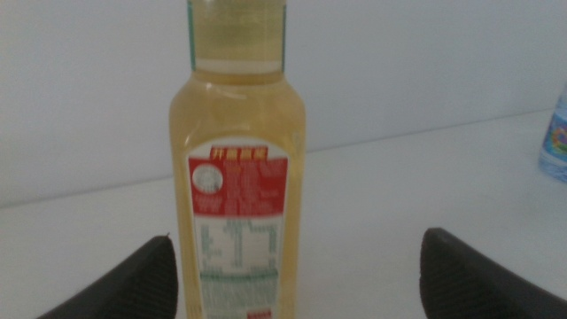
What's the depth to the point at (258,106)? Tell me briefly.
The z-distance from the camera to the point at (258,106) is 180mm.
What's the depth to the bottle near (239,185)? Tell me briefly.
The z-distance from the camera to the bottle near (239,185) is 171mm.
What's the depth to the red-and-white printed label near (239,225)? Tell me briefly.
The z-distance from the camera to the red-and-white printed label near (239,225) is 181mm.
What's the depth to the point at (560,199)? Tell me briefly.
The z-distance from the camera to the point at (560,199) is 381mm.
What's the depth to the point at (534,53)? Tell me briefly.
The z-distance from the camera to the point at (534,53) is 526mm.
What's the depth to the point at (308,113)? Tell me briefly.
The z-distance from the camera to the point at (308,113) is 432mm.
